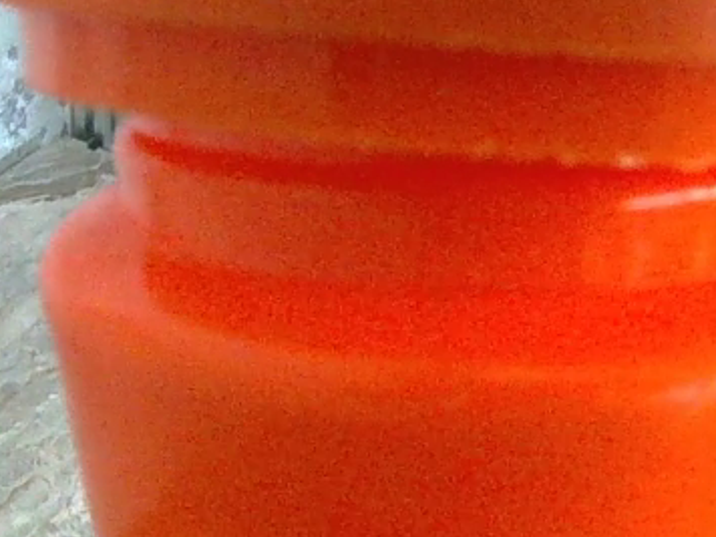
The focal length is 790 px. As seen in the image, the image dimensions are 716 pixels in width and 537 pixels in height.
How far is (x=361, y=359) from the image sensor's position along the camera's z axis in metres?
0.043

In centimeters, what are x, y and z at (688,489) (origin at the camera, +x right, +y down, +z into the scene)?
(1.9, 1.3, 4.2)

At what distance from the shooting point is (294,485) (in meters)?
0.045

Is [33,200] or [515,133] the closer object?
[515,133]

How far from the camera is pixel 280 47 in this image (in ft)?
0.137

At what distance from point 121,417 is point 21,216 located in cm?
60.2

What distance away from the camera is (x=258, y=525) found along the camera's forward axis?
47 mm

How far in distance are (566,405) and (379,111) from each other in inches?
0.72

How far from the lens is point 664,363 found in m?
0.041

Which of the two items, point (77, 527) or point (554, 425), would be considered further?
point (77, 527)

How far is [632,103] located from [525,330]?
14mm

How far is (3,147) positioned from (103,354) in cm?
66.4

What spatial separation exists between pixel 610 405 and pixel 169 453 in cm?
2.6

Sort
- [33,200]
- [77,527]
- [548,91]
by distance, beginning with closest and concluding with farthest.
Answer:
[548,91], [77,527], [33,200]

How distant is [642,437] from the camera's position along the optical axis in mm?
41

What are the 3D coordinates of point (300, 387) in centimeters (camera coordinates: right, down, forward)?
(-0.3, 0.6, 4.3)

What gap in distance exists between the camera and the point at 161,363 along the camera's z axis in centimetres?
4.7

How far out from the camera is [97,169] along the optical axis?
66.8cm

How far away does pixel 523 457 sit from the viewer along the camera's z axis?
4.2cm

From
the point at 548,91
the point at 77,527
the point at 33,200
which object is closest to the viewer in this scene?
the point at 548,91

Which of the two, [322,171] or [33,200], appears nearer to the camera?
[322,171]

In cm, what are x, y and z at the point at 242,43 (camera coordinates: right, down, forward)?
(-0.6, -1.2, 4.2)
